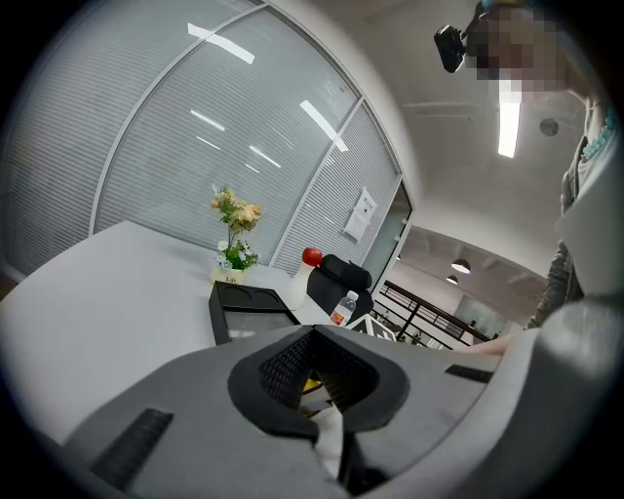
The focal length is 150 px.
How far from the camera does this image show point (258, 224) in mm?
886

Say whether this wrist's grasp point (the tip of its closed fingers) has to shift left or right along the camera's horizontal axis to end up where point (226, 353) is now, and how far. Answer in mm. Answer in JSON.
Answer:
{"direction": "left", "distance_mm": 50}

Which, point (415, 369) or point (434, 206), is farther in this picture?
point (434, 206)

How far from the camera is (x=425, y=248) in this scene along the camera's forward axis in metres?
3.72

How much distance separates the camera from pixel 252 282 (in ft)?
2.14

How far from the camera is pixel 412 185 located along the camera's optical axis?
6.366 ft

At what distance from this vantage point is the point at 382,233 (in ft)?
8.26

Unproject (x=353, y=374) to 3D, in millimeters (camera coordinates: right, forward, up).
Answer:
(20, 60, -64)

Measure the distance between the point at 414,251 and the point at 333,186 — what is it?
4.08 m

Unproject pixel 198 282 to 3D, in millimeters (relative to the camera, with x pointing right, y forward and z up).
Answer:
(-403, 429, -110)

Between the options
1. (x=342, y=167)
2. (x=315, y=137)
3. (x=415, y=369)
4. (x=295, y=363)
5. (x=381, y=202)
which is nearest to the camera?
(x=415, y=369)

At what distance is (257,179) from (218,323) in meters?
0.78

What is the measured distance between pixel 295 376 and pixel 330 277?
0.94 meters

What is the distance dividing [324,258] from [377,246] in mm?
1838

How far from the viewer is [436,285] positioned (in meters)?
3.61

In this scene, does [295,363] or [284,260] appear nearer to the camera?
[295,363]

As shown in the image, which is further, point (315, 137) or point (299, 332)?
point (315, 137)

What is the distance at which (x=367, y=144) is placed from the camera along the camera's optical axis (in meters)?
1.19

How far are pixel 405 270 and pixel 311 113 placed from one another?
486.4 cm

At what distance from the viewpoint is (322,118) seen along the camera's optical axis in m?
0.85

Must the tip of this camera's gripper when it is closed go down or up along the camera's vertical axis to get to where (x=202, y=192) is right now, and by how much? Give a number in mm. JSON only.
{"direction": "up", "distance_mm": 360}

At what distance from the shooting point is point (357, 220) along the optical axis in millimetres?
1435

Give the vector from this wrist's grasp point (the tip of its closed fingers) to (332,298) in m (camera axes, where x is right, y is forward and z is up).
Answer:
(0.110, 0.786, -0.251)

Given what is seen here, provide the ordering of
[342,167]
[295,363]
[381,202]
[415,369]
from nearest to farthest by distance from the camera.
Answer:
1. [415,369]
2. [295,363]
3. [342,167]
4. [381,202]

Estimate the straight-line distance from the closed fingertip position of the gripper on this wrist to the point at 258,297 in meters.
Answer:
0.36

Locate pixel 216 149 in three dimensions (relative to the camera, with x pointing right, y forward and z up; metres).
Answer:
(-0.509, 0.596, 0.529)

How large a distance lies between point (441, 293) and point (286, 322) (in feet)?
16.51
